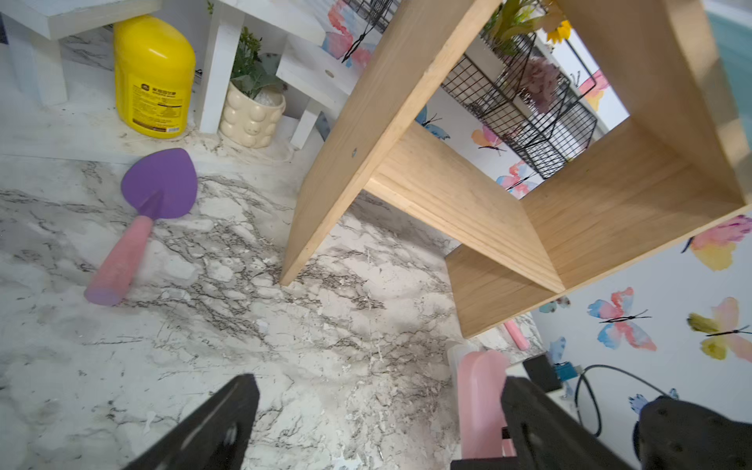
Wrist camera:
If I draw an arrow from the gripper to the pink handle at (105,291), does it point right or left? left
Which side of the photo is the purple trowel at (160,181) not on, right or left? right
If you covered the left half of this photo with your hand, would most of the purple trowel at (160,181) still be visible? no
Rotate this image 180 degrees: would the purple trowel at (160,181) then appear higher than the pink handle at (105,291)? no
